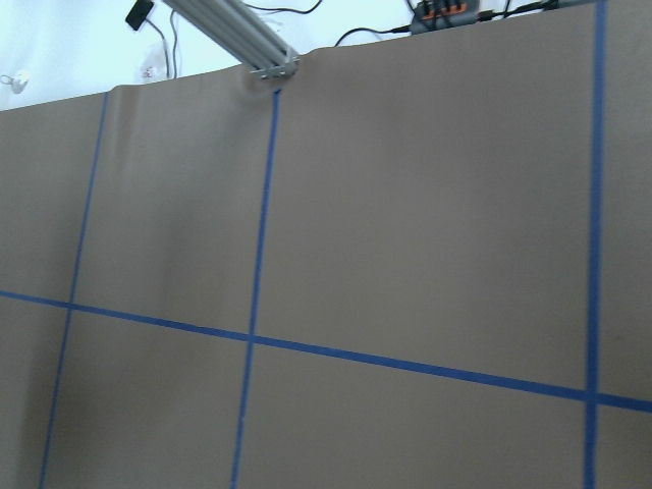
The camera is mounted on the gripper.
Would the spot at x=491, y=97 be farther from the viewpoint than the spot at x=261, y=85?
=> No.
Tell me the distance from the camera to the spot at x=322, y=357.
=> Looks like 21.7 inches.
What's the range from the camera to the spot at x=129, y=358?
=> Estimated at 27.5 inches.
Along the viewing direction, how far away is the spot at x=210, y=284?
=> The depth is 25.4 inches.
